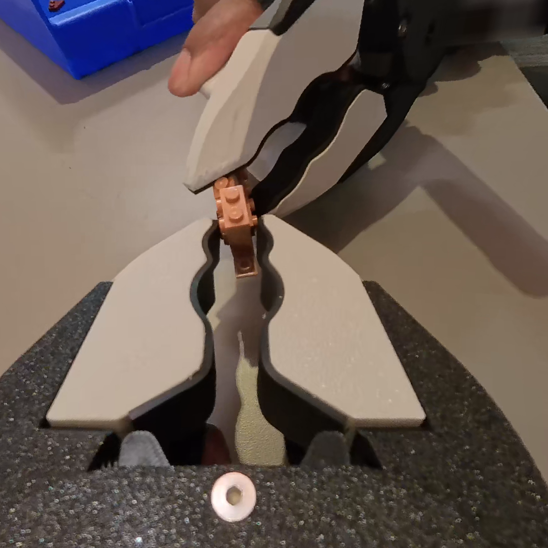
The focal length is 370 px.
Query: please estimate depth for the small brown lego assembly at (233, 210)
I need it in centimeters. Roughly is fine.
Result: 11 centimeters
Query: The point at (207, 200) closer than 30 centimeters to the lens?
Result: yes
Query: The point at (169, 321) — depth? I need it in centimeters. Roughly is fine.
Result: 8 centimeters
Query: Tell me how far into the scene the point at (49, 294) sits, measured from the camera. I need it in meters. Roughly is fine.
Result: 0.18 meters
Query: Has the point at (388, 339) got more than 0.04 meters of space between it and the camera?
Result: yes
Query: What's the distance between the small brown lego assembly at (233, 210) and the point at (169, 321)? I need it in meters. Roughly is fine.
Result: 0.05 meters
